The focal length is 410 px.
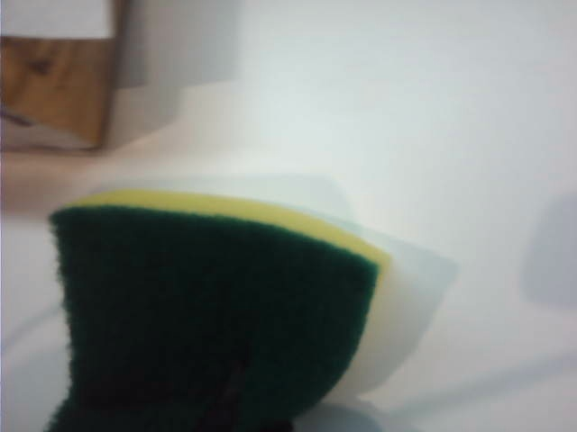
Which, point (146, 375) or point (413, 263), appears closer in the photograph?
point (413, 263)

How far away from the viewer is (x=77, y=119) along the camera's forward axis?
0.123m

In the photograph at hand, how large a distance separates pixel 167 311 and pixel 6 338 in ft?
0.177

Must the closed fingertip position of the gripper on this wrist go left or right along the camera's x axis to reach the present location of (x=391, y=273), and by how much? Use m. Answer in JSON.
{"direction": "right", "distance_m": 0.031}

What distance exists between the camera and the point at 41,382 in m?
0.119

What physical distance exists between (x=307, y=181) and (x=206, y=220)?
0.032 m

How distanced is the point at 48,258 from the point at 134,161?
0.042 metres

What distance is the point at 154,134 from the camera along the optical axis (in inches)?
4.62

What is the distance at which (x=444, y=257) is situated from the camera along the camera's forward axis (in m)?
0.089

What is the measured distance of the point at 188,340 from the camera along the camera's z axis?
0.111 m

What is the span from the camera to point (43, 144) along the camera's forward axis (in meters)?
0.131

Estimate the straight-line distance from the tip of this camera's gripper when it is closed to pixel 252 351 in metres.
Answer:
0.010

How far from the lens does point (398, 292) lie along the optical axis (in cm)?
9.1

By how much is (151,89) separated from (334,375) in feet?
0.306

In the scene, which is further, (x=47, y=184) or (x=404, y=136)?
(x=47, y=184)

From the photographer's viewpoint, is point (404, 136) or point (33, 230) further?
point (33, 230)

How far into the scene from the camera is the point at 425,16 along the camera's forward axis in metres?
0.098

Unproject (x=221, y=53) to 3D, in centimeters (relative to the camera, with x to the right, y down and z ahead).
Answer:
(-2.0, -4.5, 11.4)

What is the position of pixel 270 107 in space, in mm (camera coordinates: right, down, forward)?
(-6, -28, 107)

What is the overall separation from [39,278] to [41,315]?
11 millimetres

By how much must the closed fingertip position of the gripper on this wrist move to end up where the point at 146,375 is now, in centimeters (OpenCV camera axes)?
(-3.2, 0.7, 1.8)

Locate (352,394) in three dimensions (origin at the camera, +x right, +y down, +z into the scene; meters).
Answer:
(0.013, 0.040, 0.092)

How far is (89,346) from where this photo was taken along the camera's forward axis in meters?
0.120

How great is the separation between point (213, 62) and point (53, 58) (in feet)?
0.151
